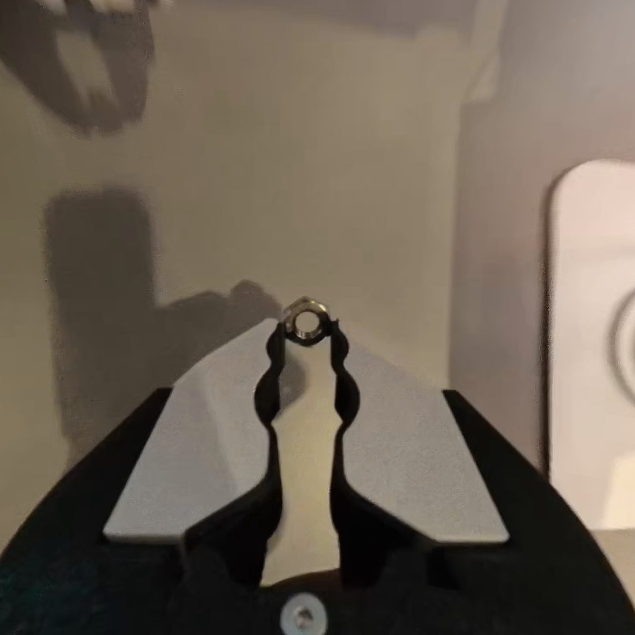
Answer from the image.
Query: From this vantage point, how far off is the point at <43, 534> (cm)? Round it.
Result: 6 cm
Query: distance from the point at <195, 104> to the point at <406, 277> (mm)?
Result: 149 mm
